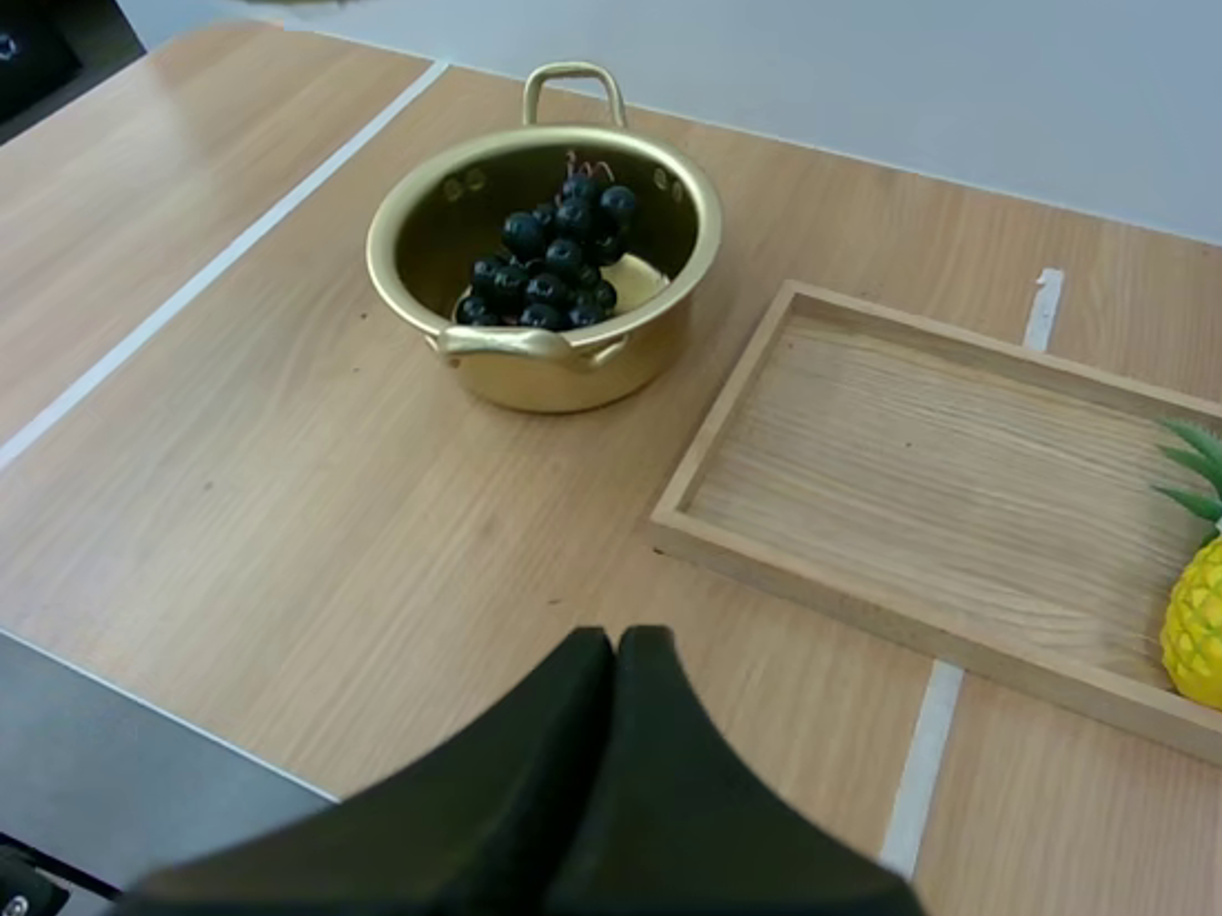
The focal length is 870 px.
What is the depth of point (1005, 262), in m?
0.490
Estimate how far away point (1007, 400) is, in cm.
41.6
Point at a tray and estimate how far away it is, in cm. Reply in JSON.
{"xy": [919, 477], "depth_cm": 38.9}
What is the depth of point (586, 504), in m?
0.393
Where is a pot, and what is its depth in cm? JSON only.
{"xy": [440, 220], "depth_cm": 44.4}
